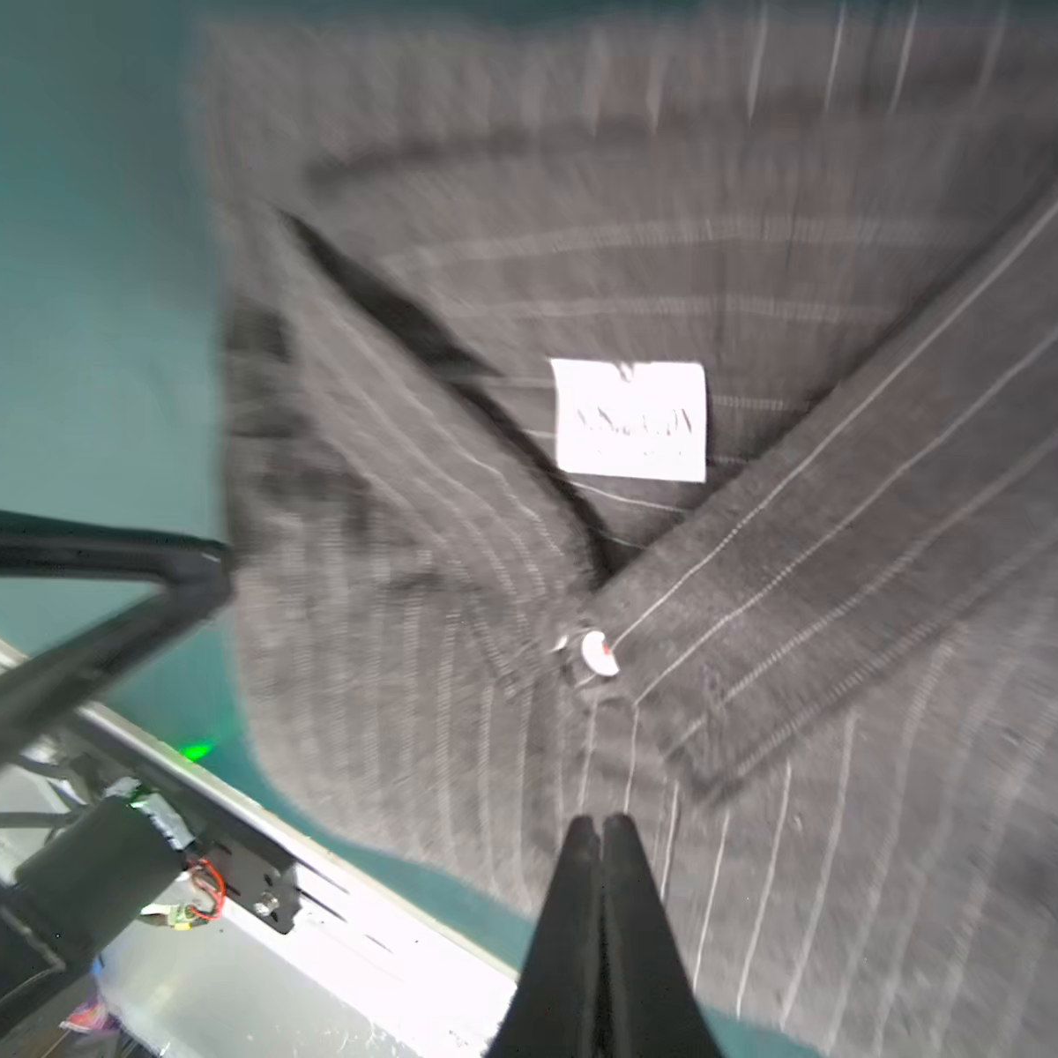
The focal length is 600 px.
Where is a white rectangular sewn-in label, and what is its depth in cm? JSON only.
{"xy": [629, 409], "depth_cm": 11.9}
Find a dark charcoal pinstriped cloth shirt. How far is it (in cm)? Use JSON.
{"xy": [1023, 266], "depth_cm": 8.7}
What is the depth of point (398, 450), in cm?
14.0
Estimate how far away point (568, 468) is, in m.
0.130
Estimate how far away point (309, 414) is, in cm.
15.5
